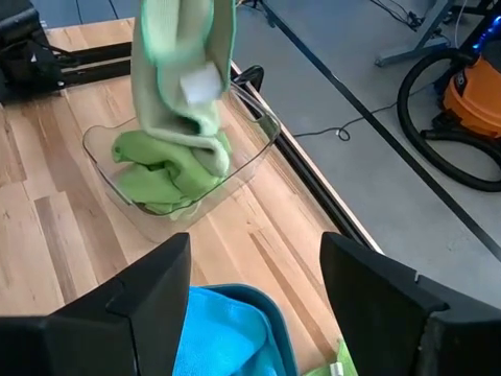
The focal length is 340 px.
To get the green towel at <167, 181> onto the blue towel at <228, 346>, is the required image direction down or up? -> down
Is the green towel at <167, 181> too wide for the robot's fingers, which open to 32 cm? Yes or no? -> no
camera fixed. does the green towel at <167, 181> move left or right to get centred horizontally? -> right
